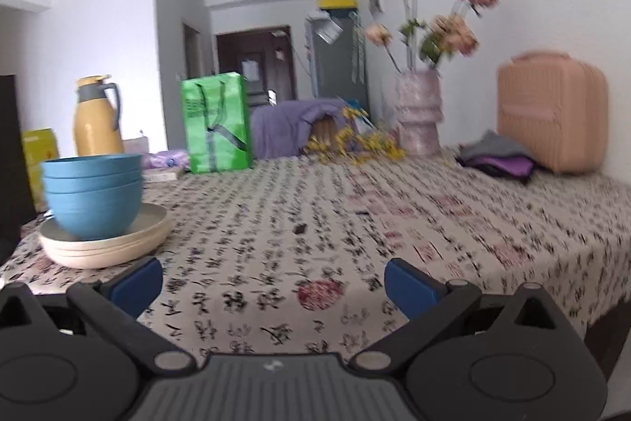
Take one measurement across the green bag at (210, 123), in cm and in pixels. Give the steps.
Physical size: about 19.6 cm
Edges: (184, 126), (249, 120)
Size in the image = sqrt((249 - 184)^2 + (126 - 120)^2) = 65 px
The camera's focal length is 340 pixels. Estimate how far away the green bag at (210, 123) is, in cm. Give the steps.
Depth = focal length * physical size / size in the image = 340 * 19.6 / 65 = 102.5 cm
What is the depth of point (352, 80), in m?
3.439
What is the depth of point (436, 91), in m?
0.860
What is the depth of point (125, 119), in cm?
321.4
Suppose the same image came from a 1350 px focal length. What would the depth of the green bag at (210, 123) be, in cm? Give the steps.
Depth = focal length * physical size / size in the image = 1350 * 19.6 / 65 = 407.1 cm
